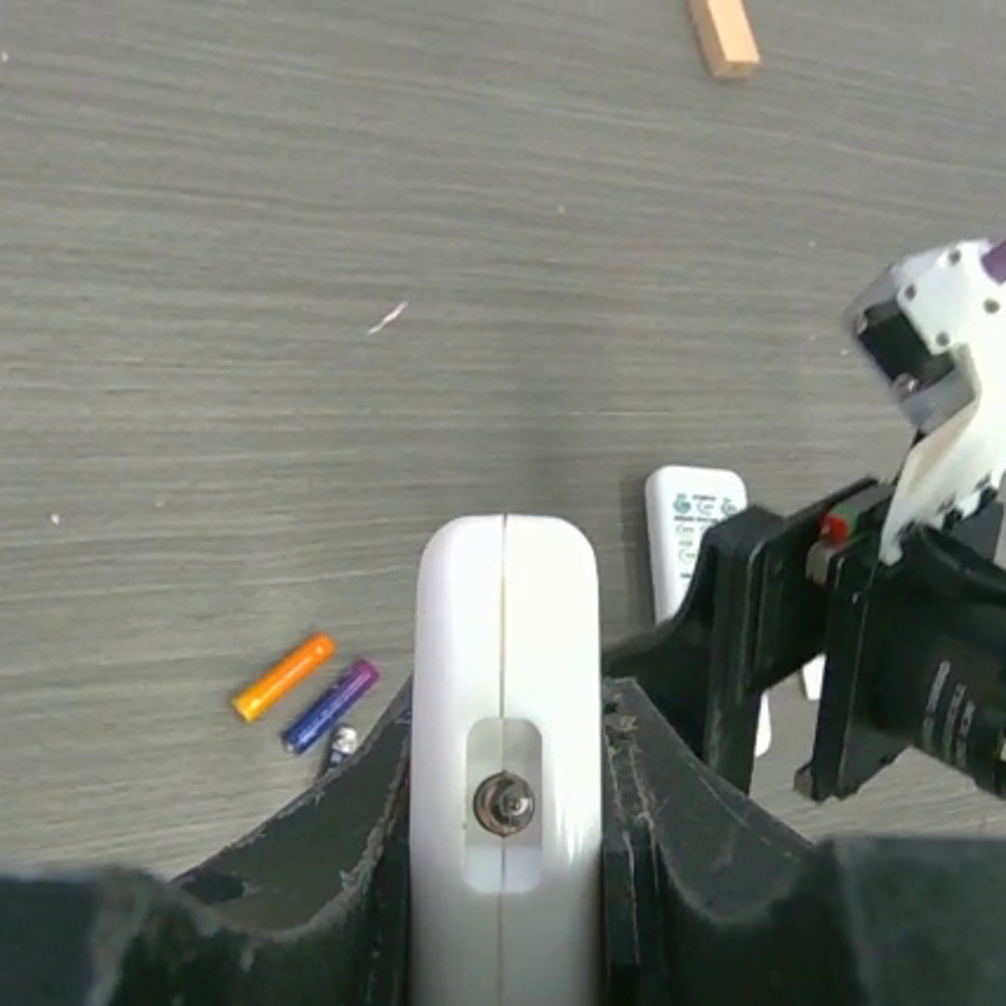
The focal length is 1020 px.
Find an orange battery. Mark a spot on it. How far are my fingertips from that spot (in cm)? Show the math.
Where the fingertips would meet: at (527, 694), depth ≈ 14.9 cm
Orange battery: at (316, 649), depth ≈ 38.6 cm
Ahead = object depth - fingertip depth = 38.6 - 14.9 = 23.7 cm
Right of the fingertips ≈ -8.5 cm
Down from the fingertips ≈ 1.2 cm
Total distance = sqrt(ahead^2 + right^2 + down^2) = sqrt(23.7^2 + (-8.5)^2 + 1.2^2) = 25.2 cm
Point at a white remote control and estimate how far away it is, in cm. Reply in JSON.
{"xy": [698, 495], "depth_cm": 46.5}
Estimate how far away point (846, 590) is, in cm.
26.7
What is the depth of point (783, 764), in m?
0.477
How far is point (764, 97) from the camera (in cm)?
57.4
